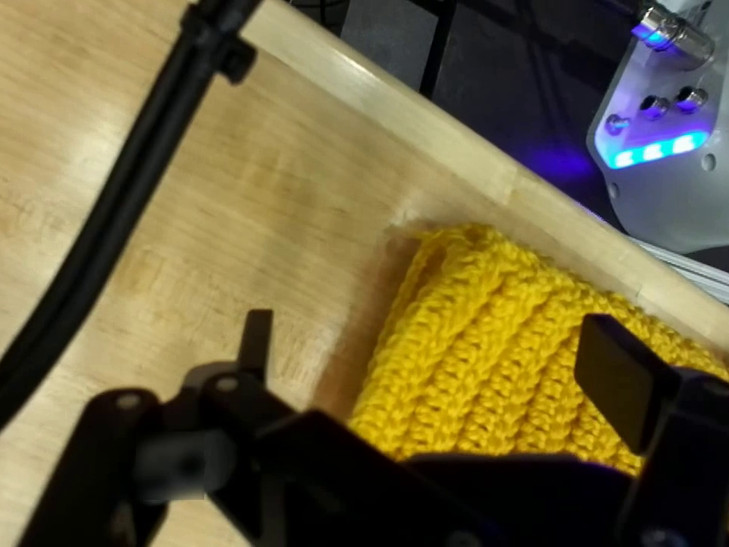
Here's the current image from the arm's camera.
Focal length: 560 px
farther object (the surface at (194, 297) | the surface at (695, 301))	The surface at (695, 301)
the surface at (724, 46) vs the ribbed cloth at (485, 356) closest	The ribbed cloth at (485, 356)
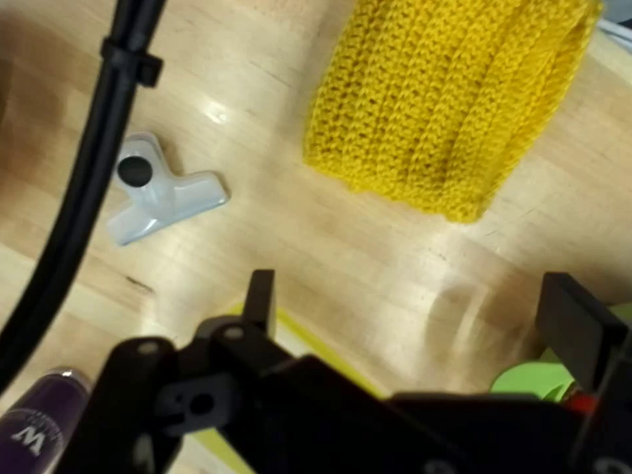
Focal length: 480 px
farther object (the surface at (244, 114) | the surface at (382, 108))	The surface at (244, 114)
